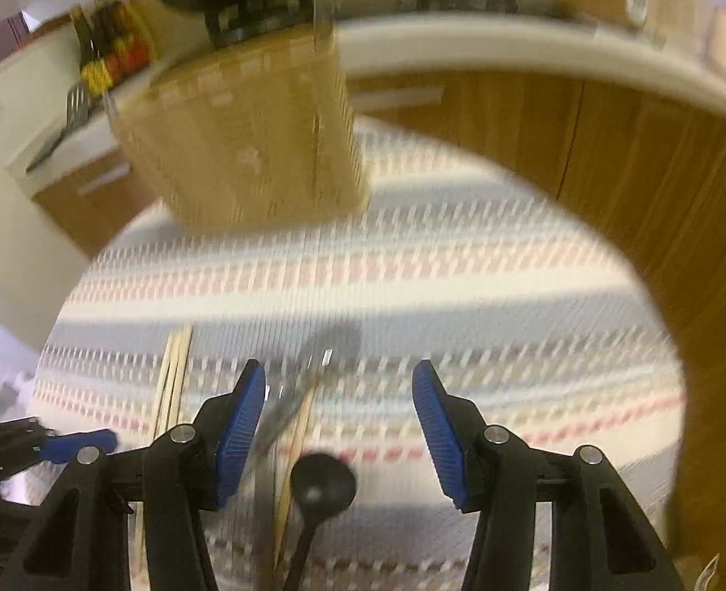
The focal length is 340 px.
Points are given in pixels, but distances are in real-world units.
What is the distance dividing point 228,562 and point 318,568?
0.192 feet

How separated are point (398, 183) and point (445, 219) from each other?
0.202 ft

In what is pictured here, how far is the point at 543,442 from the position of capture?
165mm

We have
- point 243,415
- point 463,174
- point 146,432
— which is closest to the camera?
point 243,415

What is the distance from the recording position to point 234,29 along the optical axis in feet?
1.501

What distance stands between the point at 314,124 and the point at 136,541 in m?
0.322

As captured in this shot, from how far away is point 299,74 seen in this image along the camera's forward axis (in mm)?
167

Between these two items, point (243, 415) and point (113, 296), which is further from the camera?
point (113, 296)

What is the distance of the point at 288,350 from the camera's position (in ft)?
0.730

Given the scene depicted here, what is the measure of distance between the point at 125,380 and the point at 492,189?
0.358 m

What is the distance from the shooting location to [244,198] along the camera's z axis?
0.837 ft

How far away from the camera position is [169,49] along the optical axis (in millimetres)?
663

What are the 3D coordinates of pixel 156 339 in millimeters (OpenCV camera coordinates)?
(-172, 38, 244)

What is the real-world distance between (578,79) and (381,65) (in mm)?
293

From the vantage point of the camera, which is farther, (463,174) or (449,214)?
(463,174)

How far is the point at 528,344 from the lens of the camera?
199mm

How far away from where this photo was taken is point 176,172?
0.745 feet

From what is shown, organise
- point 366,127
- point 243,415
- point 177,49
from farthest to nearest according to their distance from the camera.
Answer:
1. point 177,49
2. point 366,127
3. point 243,415

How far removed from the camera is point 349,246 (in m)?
0.262

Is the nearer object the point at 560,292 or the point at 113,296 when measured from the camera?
the point at 560,292

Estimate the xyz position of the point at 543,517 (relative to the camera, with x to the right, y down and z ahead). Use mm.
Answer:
(105, 125, 141)

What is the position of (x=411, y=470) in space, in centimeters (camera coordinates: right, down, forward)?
(2.8, 9.9, 17.1)

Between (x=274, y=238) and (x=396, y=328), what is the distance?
0.134 metres
